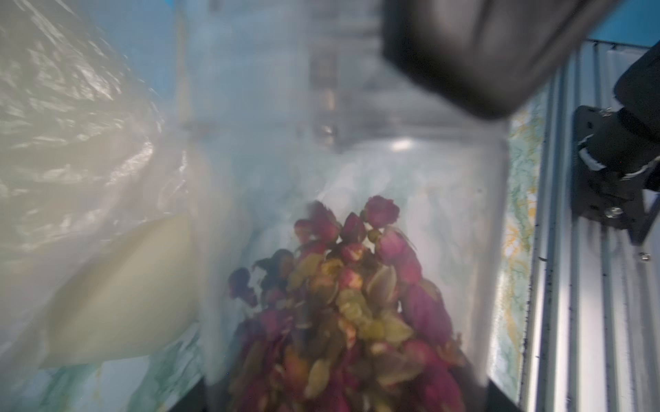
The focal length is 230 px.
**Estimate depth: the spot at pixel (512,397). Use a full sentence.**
The camera is separated from the spot at pixel (512,397) by 21.5cm.

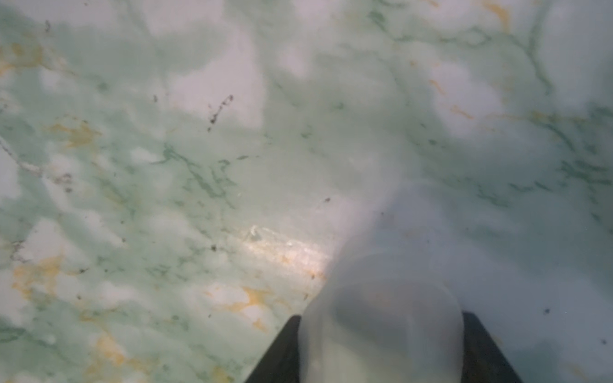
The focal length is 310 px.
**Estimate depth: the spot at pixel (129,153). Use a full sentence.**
The camera is separated from the spot at pixel (129,153) by 12.3cm.

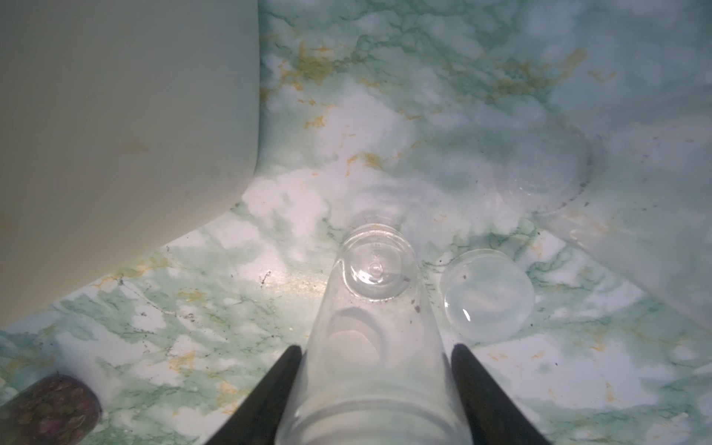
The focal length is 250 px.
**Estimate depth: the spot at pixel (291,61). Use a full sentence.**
The camera is separated from the spot at pixel (291,61) by 13.9cm.

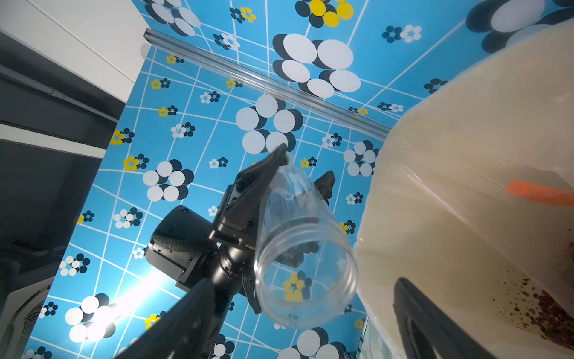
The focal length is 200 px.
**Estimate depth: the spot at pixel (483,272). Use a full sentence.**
The camera is separated from the spot at pixel (483,272) by 25.8cm.

